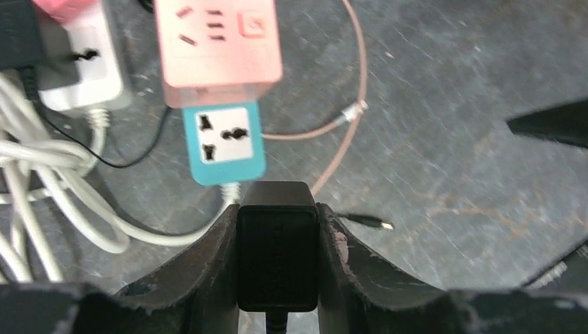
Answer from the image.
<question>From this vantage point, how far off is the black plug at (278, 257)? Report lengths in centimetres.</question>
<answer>The depth is 12.0cm.</answer>
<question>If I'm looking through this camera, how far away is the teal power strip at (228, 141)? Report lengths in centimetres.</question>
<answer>24.9cm or so.</answer>
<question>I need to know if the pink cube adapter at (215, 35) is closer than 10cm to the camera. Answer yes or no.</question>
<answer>No.</answer>
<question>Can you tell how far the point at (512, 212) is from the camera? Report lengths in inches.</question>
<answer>Somewhere near 12.9in.</answer>
